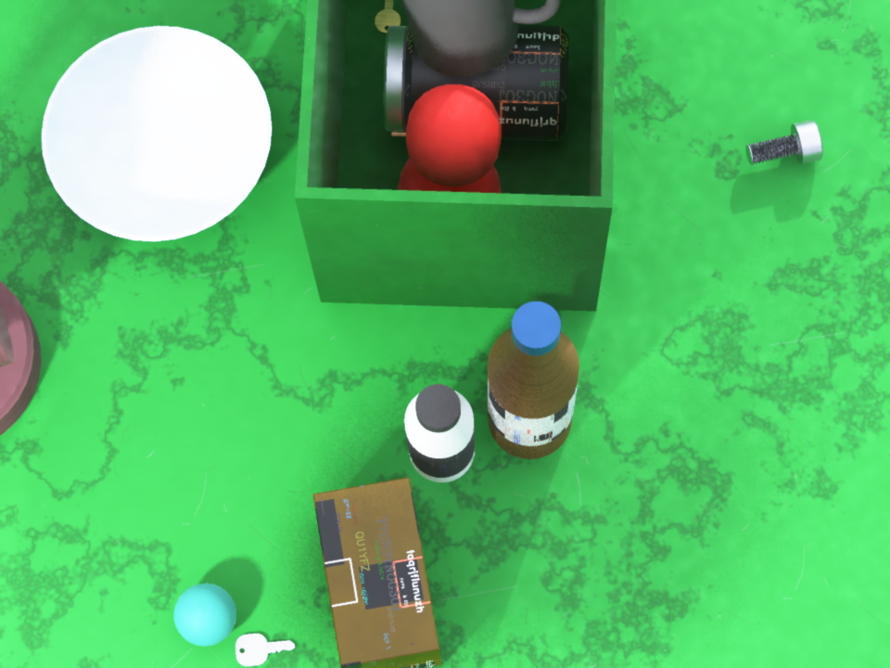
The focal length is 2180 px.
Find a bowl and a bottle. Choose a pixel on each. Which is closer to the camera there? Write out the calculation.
Bowl: at (156, 134), depth ~ 162.0 cm
Bottle: at (440, 433), depth ~ 144.4 cm
Depths: 144.4 < 162.0
Closer: bottle
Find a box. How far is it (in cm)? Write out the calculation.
Location: (376, 576)
Edge pixels: (328, 587), (425, 571)
Apparent span = sqrt((425 - 328)**2 + (587 - 571)**2) = 98 px
Real span ~ 6.5 cm
Distance = focal length * real span / apparent span = 2180 * 6.5 / 98 = 144.6 cm
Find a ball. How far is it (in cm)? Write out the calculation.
Location: (205, 614)
Edge pixels: (183, 636), (227, 592)
Apparent span = sqrt((227 - 183)**2 + (636 - 592)**2) = 62 px
Real span ~ 4.2 cm
Distance = focal length * real span / apparent span = 2180 * 4.2 / 62 = 147.7 cm
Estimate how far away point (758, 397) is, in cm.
155.7
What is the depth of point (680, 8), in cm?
164.5
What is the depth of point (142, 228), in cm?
158.1
